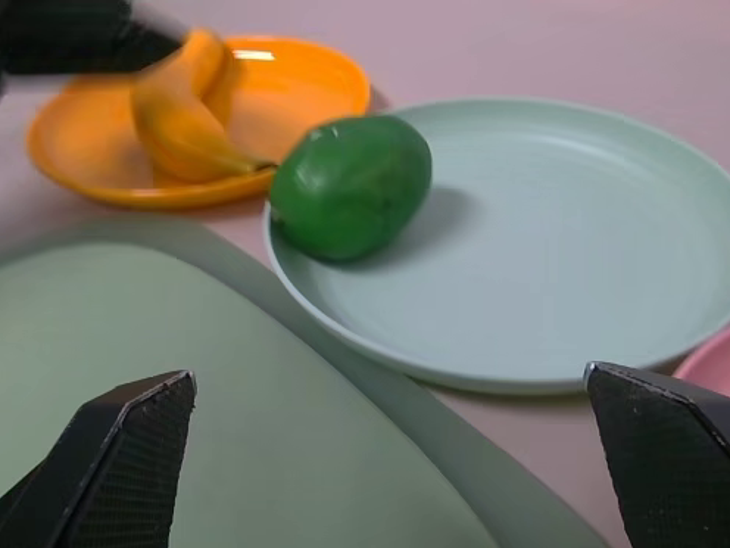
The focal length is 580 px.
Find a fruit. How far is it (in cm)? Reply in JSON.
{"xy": [352, 183], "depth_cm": 23.3}
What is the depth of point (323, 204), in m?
0.234
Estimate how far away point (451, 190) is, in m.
0.285
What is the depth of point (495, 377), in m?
0.196
